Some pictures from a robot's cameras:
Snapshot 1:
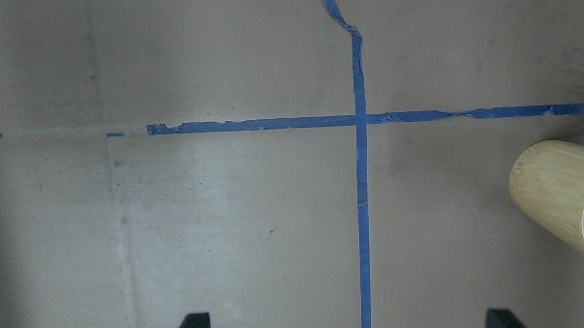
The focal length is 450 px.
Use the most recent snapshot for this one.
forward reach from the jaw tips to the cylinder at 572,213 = 16 cm
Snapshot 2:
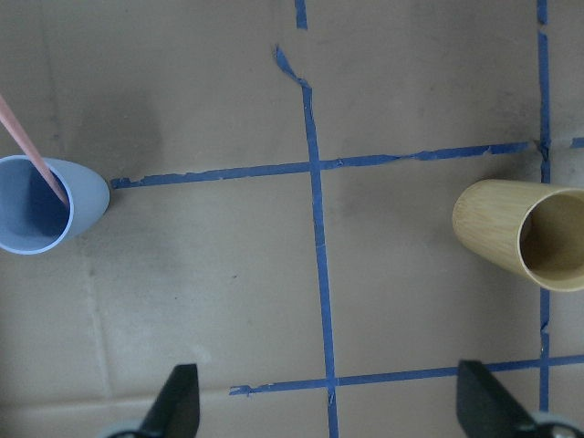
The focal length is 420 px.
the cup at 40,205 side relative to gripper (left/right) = Left
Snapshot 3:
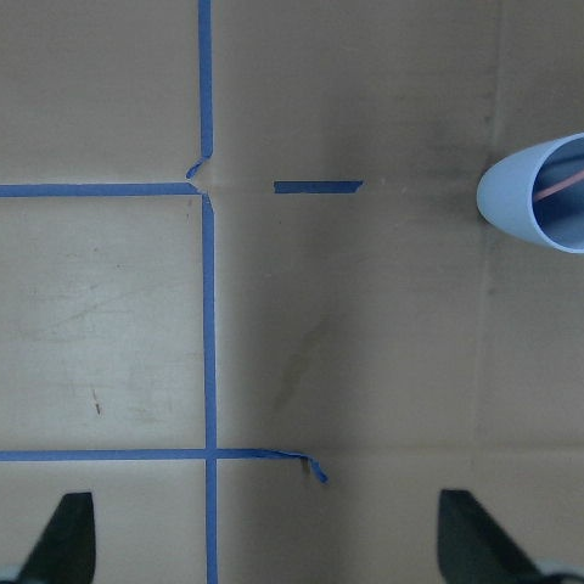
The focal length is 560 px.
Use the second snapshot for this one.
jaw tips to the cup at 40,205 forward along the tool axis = 24 cm
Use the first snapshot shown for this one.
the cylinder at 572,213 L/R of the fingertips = Right
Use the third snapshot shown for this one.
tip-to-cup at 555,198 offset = 25 cm to the right / 10 cm up / 30 cm forward
